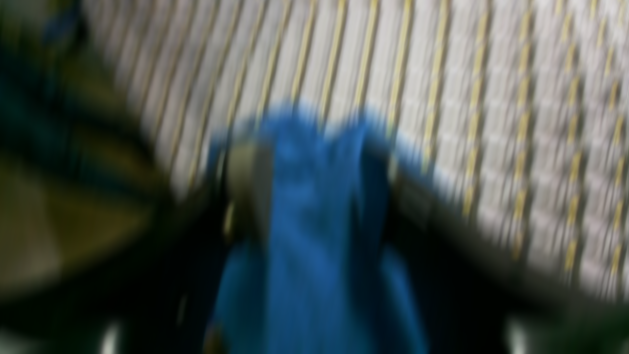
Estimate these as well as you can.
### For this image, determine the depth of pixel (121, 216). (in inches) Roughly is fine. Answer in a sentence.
The range from the camera to pixel (121, 216) is 48 inches.

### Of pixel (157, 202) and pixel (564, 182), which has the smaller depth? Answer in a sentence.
Comparing pixel (157, 202) with pixel (564, 182), the nearer to the camera is pixel (564, 182).

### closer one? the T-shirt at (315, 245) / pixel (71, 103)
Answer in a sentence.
When the T-shirt at (315, 245) and pixel (71, 103) are compared by distance to the camera, the closer is the T-shirt at (315, 245).

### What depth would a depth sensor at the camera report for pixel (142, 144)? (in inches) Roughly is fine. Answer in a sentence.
In camera coordinates, pixel (142, 144) has a depth of 47 inches.

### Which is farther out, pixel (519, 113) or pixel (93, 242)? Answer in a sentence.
Seen from the camera, of pixel (519, 113) and pixel (93, 242) the further one is pixel (93, 242).

